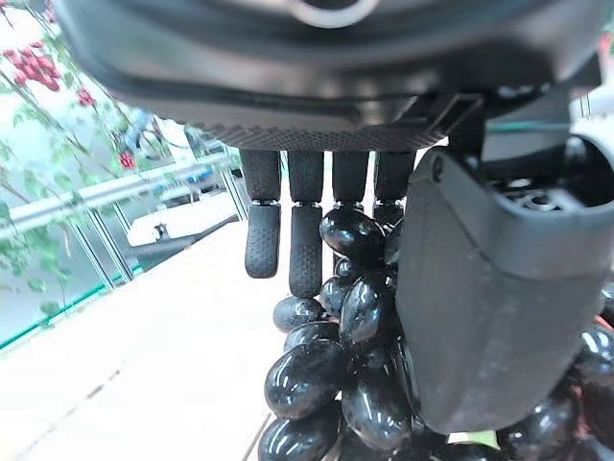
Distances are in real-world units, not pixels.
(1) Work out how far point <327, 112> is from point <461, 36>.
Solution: 0.025m
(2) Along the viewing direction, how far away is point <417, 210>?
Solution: 0.068m
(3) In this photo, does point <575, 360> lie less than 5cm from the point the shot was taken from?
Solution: No
